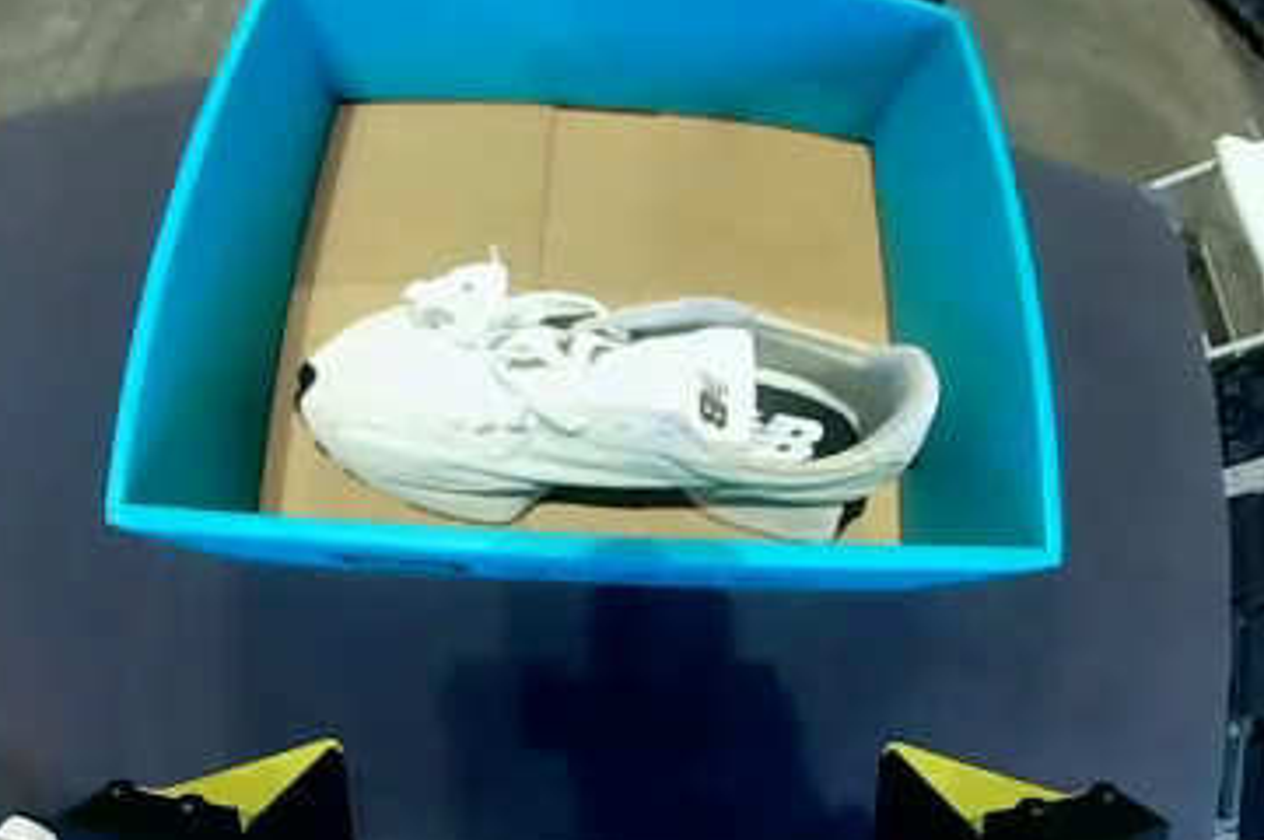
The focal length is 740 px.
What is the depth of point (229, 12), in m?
1.289
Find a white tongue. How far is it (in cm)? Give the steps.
Position in the image: (695, 379)
Edge pixels: (598, 359), (753, 389)
Size in the image = √((753 - 598)² + (389 - 359)²) = 158 px
True size ≈ 6.4 cm
Distance from the camera = focal length × true size / size in the image = 740 × 6.4 / 158 = 30.0 cm
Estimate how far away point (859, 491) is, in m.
0.319
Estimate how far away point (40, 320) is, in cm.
37.4
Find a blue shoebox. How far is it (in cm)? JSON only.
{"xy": [554, 22], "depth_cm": 34.6}
